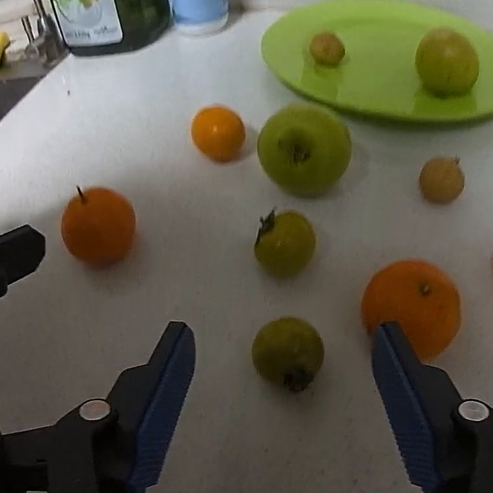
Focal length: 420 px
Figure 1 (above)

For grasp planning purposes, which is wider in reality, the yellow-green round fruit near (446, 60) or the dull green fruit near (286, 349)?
yellow-green round fruit
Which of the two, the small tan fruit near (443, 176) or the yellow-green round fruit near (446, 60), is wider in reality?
yellow-green round fruit
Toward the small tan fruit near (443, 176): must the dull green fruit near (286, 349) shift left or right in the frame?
right
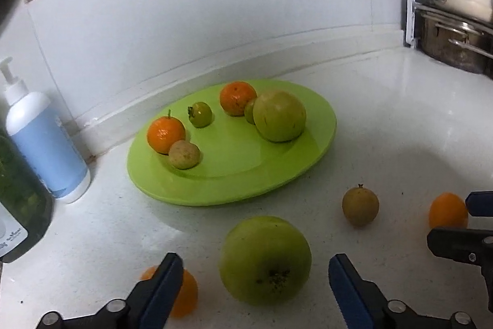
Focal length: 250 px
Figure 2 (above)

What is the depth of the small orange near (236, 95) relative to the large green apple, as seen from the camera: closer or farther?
farther
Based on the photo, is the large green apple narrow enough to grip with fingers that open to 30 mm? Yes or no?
No.
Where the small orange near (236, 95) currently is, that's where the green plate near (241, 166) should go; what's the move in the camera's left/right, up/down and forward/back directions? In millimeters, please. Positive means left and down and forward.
[8, -85, 41]
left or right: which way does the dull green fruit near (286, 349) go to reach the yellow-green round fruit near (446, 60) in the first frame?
right
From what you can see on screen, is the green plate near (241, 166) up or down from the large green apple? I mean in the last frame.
up
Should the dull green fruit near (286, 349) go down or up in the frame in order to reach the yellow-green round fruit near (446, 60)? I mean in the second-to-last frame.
up
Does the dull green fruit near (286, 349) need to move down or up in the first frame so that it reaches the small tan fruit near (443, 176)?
up
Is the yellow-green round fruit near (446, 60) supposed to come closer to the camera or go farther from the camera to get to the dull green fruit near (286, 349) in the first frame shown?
closer
